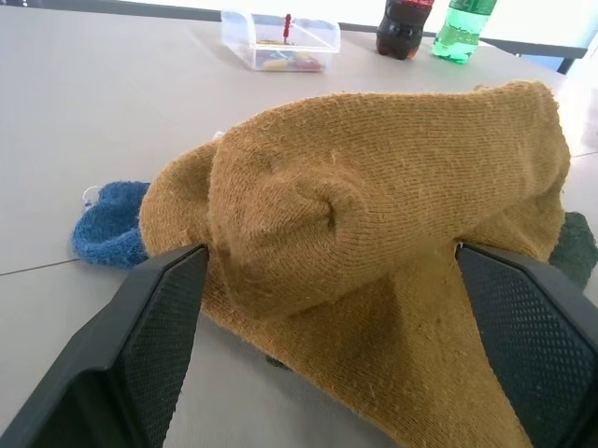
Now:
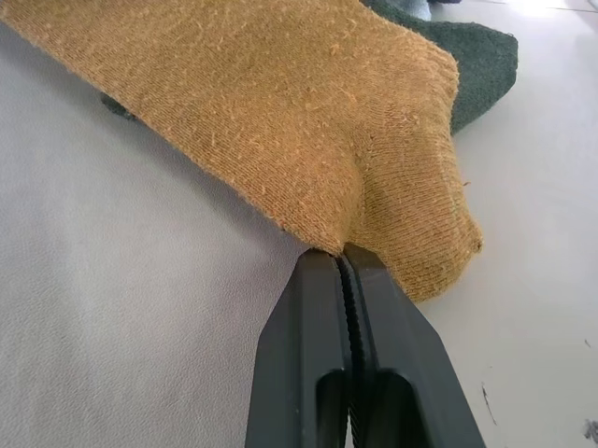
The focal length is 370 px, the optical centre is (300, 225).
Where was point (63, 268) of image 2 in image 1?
out of view
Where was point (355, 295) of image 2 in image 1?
on the gripper
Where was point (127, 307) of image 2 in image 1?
out of view
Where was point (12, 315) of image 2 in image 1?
out of view
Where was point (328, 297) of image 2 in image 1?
on the gripper
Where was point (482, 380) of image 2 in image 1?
out of view
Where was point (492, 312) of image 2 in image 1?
out of view
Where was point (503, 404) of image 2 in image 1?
out of view
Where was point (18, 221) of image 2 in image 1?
out of view
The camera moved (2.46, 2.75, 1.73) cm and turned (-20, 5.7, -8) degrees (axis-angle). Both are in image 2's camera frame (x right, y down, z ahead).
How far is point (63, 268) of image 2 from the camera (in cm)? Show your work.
Match in image 1: out of view, so can't triangulate
Depth by eye ≈ 8.8 cm
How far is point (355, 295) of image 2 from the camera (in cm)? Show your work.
Match in image 1: it moves with the camera, so can't triangulate
Depth by eye ≈ 7.3 cm
